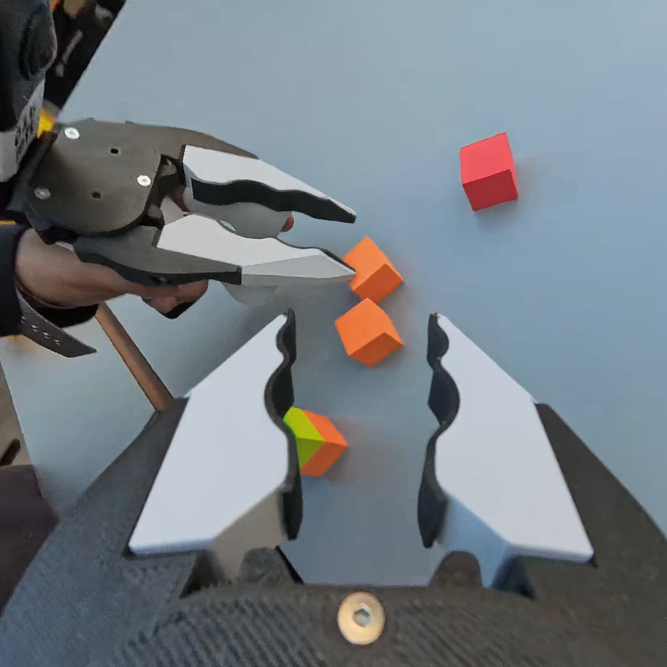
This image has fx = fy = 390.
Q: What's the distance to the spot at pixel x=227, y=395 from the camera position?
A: 9.4 centimetres
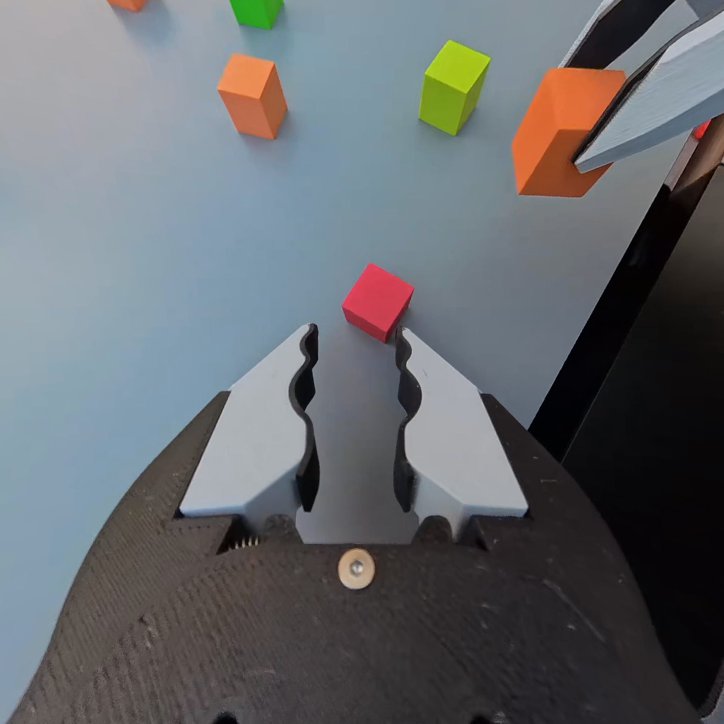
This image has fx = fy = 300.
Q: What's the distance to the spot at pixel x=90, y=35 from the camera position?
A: 21.0 centimetres
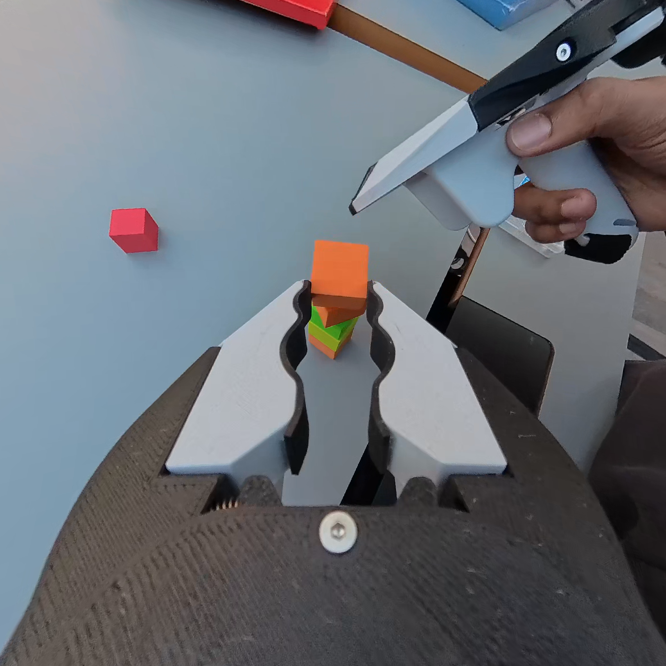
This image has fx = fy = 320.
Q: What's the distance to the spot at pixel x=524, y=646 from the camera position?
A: 4.1 centimetres
